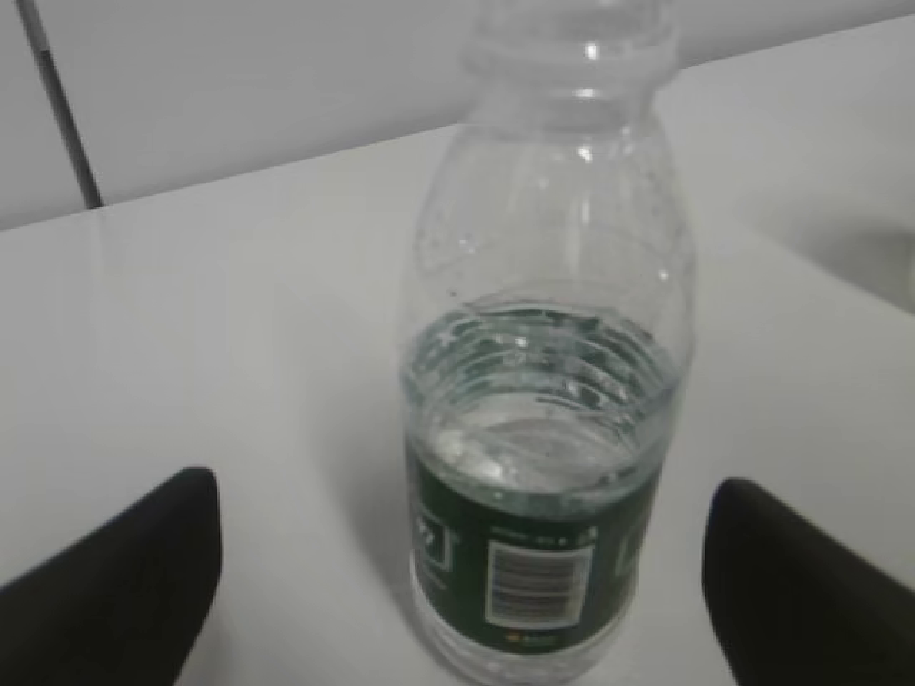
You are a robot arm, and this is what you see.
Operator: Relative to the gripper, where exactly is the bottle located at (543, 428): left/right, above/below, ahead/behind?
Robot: Right: 15 millimetres, up: 4 millimetres, forward: 20 millimetres.
